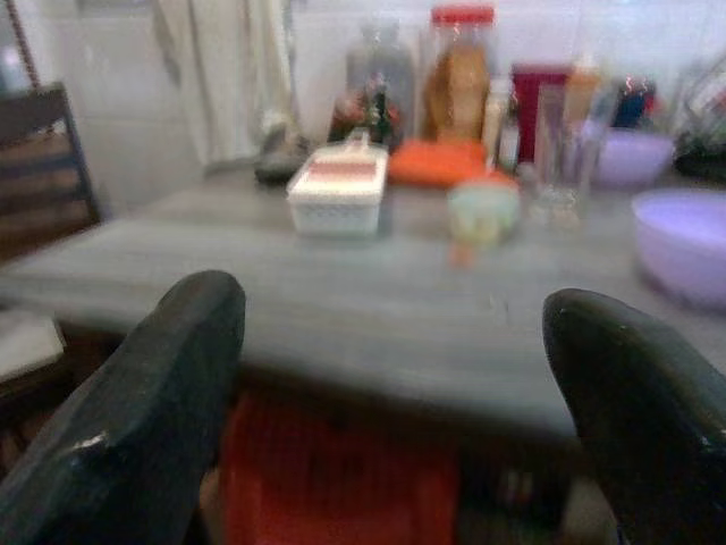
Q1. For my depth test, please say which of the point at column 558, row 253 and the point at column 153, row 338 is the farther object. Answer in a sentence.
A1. The more distant is the point at column 558, row 253.

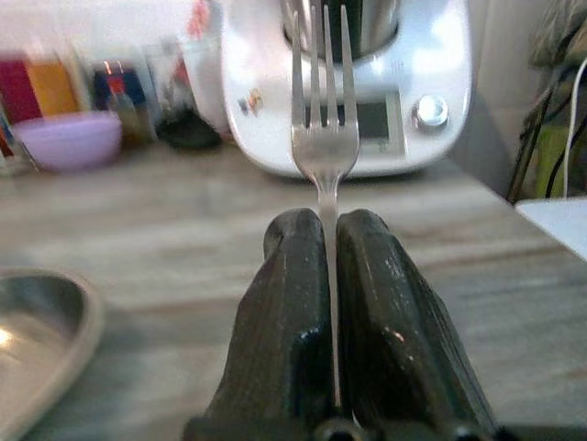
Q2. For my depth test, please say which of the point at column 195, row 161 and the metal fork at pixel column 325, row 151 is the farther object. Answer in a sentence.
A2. The more distant is the point at column 195, row 161.

